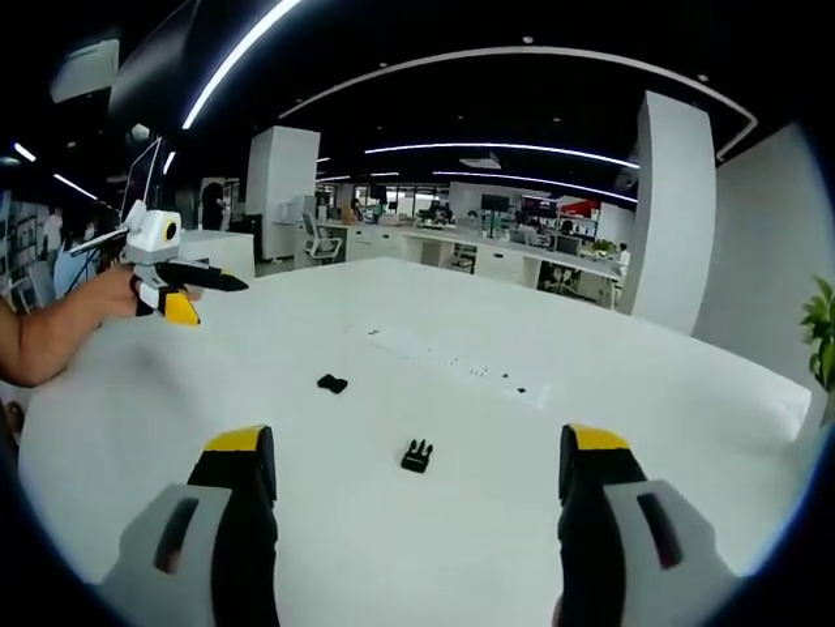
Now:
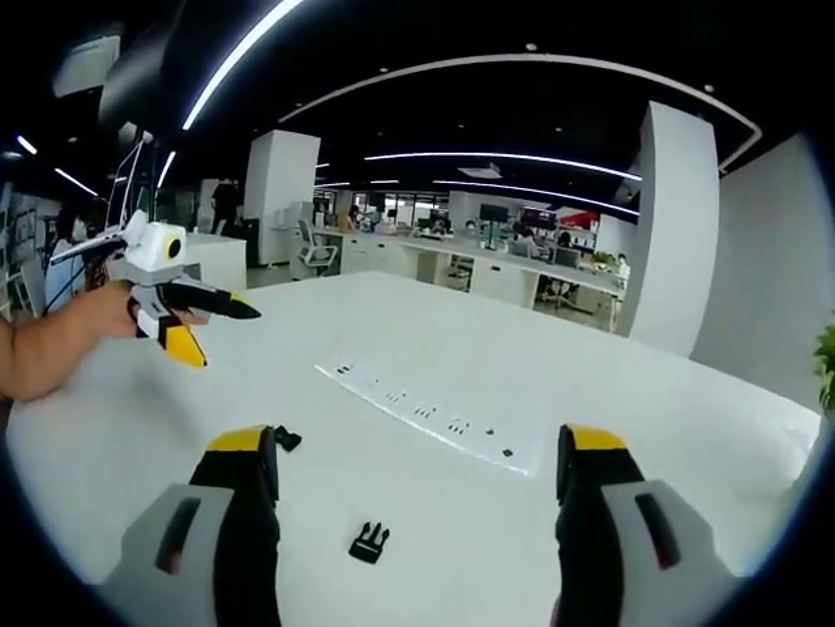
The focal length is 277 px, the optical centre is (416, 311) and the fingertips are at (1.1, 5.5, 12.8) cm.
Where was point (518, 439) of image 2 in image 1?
[529, 381]
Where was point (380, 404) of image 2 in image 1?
[409, 355]
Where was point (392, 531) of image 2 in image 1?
[435, 446]
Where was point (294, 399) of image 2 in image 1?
[323, 358]
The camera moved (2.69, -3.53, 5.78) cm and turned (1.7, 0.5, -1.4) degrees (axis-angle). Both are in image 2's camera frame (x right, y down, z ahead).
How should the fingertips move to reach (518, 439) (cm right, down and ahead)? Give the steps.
Match in image 1: (529, 381)
Lens distortion: too large to triangulate
Estimated depth: about 25.2 cm
Right of the camera: about 10.6 cm
Down from the camera: about 13.4 cm
Offset = (right, down, depth) - fingertips = (10.6, 13.4, 25.2) - (1.1, 5.5, 12.8) = (9.5, 7.9, 12.4) cm
Would the fingertips close on that exact spot? no
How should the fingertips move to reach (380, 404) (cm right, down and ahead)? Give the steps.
Match in image 1: (409, 355)
Lens distortion: too large to triangulate
Estimated depth: about 29.3 cm
Right of the camera: about -4.1 cm
Down from the camera: about 10.3 cm
Offset = (right, down, depth) - fingertips = (-4.1, 10.3, 29.3) - (1.1, 5.5, 12.8) = (-5.2, 4.8, 16.5) cm
Would the fingertips close on that exact spot? no
